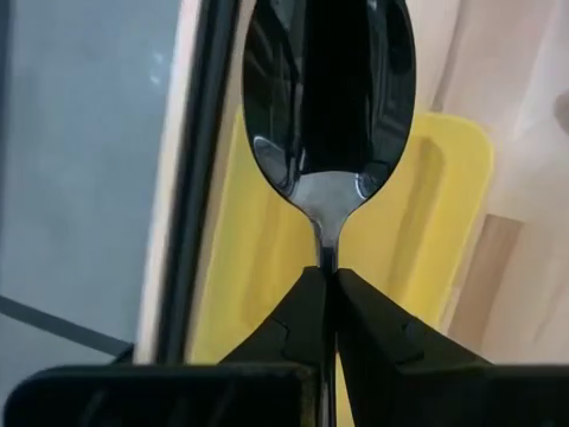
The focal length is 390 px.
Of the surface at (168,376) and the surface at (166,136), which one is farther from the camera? The surface at (166,136)
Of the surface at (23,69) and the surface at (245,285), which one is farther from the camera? The surface at (23,69)
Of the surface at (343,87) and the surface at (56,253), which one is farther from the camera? The surface at (56,253)
